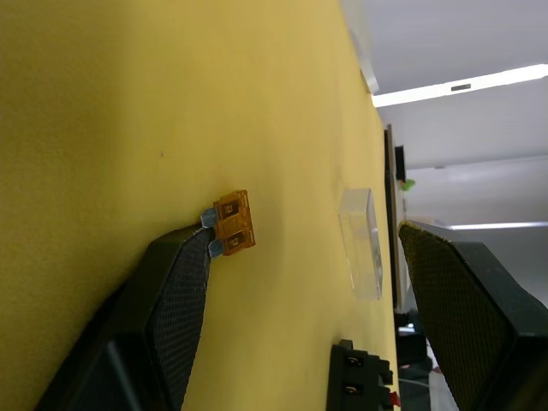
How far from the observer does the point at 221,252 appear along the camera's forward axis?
103 millimetres

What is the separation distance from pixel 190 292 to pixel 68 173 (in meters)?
0.036

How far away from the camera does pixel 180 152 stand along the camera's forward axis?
0.097 m

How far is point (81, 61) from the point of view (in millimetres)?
71

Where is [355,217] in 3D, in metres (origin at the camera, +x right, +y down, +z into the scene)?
(0.068, 0.011, 0.279)

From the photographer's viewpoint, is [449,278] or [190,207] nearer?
[449,278]

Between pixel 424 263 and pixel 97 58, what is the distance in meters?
0.092

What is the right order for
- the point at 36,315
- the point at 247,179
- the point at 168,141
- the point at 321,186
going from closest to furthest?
the point at 36,315
the point at 168,141
the point at 247,179
the point at 321,186

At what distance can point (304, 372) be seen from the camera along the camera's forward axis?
0.602 feet

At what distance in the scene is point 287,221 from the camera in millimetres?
169

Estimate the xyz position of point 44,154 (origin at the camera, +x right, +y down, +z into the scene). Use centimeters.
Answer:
(-4.3, -1.0, 6.3)

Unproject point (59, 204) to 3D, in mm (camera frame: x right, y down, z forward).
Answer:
(-41, 0, 65)

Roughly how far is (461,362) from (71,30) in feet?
0.347

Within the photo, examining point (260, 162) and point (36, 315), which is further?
point (260, 162)

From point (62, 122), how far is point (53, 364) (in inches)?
1.82

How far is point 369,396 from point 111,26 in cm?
22.7

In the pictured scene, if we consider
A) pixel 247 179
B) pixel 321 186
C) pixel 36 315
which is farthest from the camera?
pixel 321 186

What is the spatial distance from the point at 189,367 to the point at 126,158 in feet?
0.165

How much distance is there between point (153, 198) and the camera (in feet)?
0.283

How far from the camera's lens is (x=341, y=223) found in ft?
0.932

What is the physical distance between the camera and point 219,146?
0.380 ft

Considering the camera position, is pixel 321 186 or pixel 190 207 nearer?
pixel 190 207

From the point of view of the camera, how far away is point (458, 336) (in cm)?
7.0
